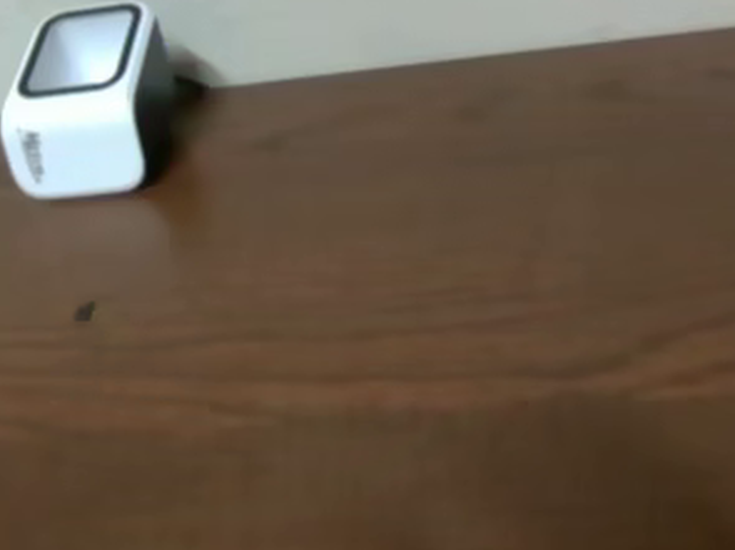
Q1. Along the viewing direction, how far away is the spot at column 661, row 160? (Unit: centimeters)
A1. 44.4 cm

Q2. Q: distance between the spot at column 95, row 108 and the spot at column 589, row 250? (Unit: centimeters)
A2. 29.6 cm

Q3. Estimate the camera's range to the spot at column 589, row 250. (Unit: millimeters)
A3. 391 mm

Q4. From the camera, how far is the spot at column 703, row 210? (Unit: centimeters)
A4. 40.2 cm

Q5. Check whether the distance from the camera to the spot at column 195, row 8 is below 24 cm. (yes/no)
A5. no

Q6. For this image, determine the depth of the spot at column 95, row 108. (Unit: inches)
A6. 18.8 in

